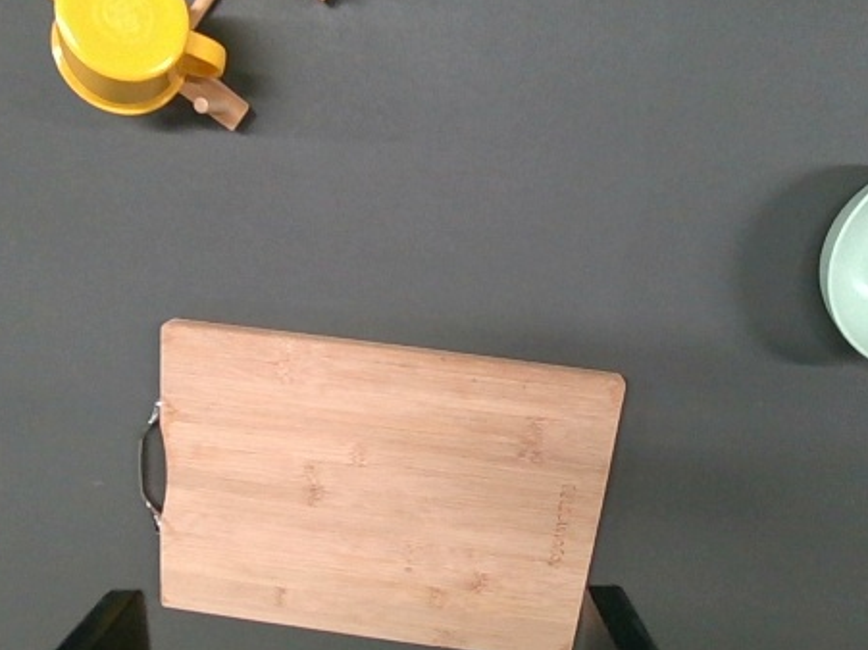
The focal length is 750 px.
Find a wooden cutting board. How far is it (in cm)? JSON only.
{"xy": [364, 489], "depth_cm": 55.5}
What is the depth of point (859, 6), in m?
0.454
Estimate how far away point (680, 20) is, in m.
0.463
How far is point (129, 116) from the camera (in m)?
0.503
